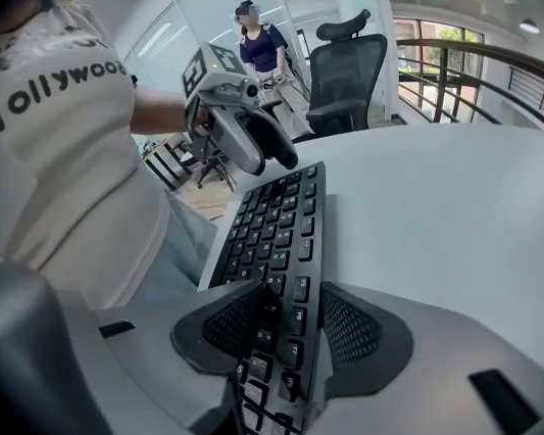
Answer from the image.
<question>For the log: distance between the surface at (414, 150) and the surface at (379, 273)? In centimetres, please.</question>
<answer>Roughly 19.7 centimetres in a straight line.</answer>
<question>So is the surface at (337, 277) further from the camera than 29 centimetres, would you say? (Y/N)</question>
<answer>N</answer>
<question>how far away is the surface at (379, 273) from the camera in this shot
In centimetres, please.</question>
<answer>Roughly 11.4 centimetres.</answer>
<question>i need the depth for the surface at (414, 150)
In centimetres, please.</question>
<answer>About 15.7 centimetres.</answer>
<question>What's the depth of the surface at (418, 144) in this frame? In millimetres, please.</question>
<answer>Close to 159 millimetres.</answer>
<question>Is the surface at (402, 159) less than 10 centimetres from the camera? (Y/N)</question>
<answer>N</answer>
